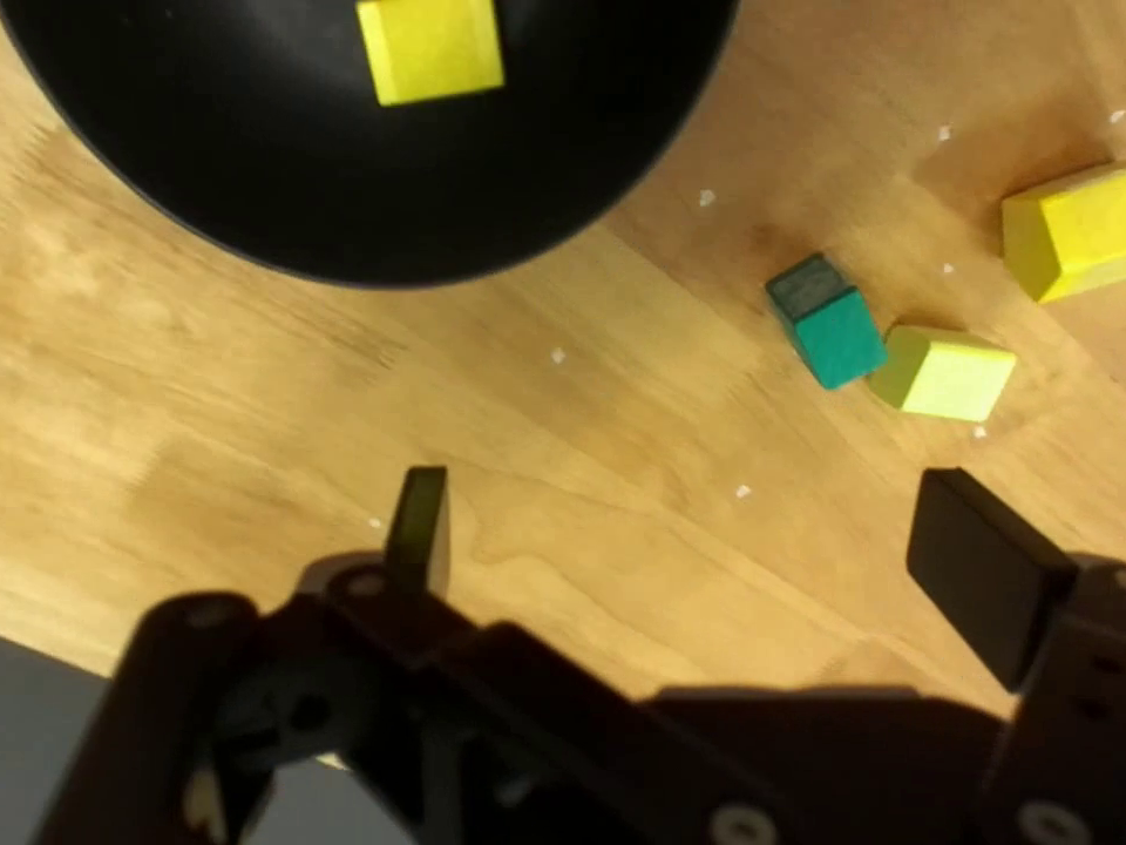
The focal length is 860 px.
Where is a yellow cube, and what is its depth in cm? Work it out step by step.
Pixel: (431, 47)
Edge pixels: (367, 55), (498, 35)
Apparent span = sqrt((498 - 367)^2 + (55 - 35)^2) = 133 px
Physical span: about 3.6 cm
Distance from the camera = focal length * physical span / apparent span = 860 * 3.6 / 133 = 23.3 cm
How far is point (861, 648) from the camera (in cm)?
42.5
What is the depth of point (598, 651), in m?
0.41
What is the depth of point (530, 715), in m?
0.08
